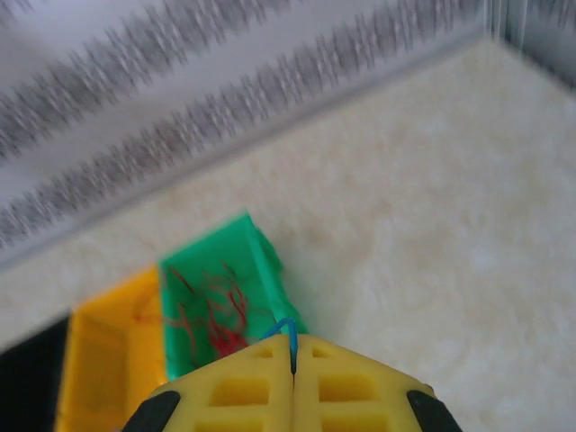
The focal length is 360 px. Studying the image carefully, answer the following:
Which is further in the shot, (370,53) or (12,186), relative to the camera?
(12,186)

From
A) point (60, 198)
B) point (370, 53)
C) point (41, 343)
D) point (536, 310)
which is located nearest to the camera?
point (536, 310)

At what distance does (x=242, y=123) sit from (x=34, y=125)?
0.302 metres

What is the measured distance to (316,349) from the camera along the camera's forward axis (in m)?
0.081

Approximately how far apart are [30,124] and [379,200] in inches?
19.80

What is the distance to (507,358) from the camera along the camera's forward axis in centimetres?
28.7

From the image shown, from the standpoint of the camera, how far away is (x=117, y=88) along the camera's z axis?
492mm

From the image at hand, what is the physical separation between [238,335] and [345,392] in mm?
338

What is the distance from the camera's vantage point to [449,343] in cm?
31.1

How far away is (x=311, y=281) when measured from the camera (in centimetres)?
40.3

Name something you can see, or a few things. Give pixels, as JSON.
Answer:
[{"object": "thin blue wire", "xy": [293, 340]}]

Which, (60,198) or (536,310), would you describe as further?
(60,198)

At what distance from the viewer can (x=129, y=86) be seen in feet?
1.621

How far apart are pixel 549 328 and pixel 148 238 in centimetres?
52.1

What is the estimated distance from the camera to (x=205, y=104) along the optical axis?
53.4 cm

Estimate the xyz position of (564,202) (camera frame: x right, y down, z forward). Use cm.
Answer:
(26.9, -1.7, 34.0)

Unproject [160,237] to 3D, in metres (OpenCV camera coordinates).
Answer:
(-0.200, 0.027, 0.554)

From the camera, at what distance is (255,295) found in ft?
1.364
